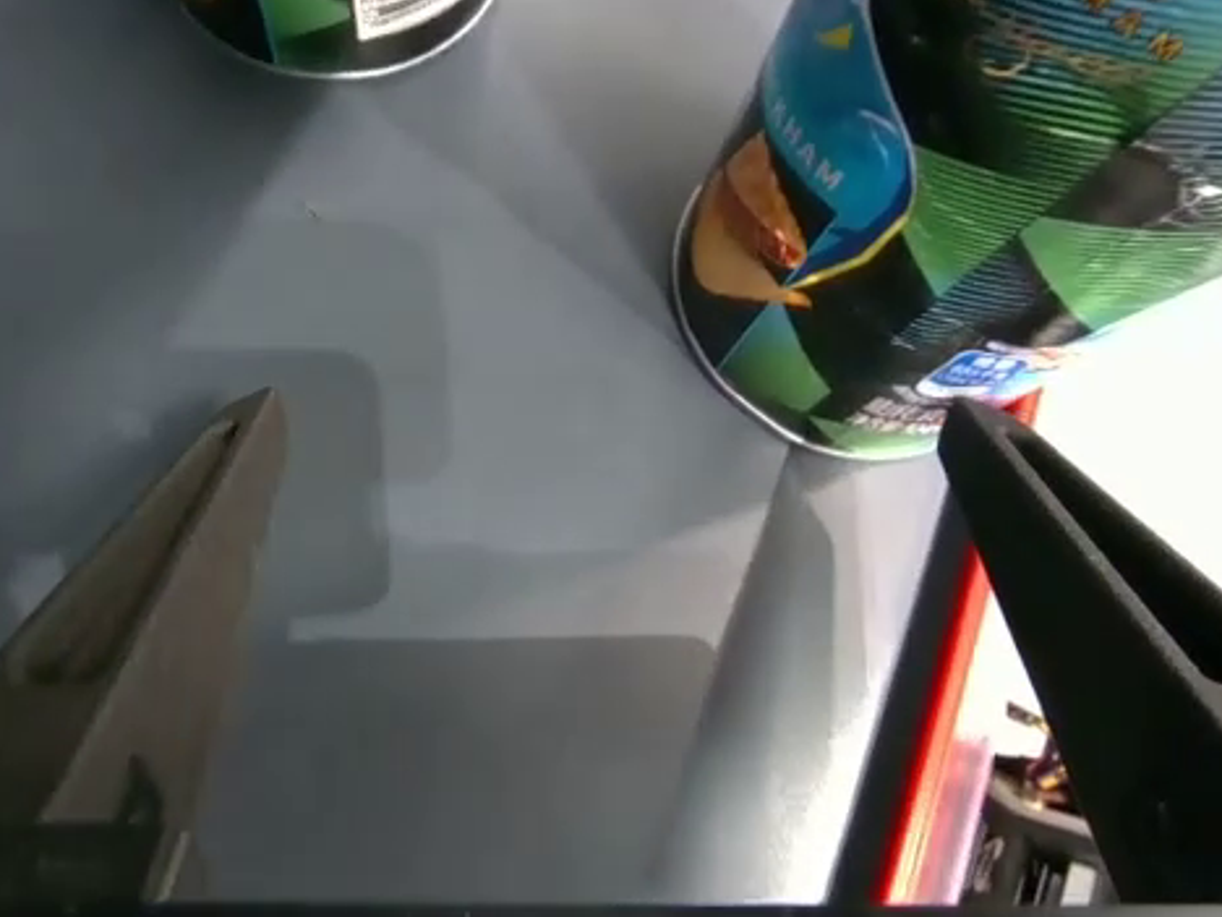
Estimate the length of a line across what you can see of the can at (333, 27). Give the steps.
True size ≈ 5.1 cm
Opposite edges: (204, 27), (471, 27)
Size in the image = 471 − 204 = 267 px
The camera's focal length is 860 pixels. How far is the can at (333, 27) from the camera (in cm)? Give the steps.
Depth = focal length × true size / size in the image = 860 × 5.1 / 267 = 16.4 cm
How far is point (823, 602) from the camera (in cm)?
15.5
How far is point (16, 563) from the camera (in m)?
0.139
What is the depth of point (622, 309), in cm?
16.7
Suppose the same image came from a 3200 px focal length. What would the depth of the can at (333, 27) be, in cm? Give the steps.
Depth = focal length × true size / size in the image = 3200 × 5.1 / 267 = 61.1 cm
